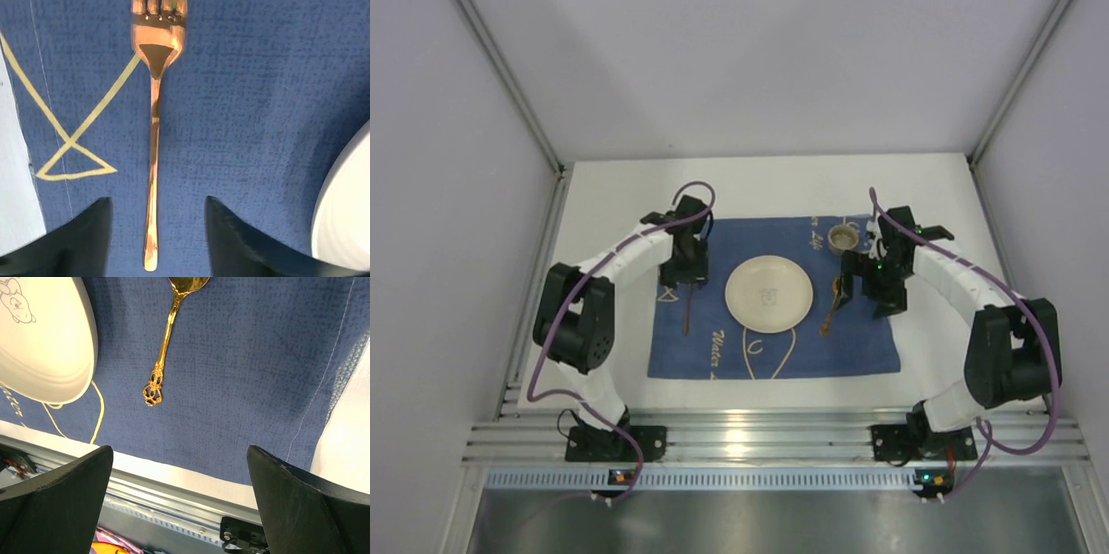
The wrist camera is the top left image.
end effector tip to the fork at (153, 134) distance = 43 millimeters
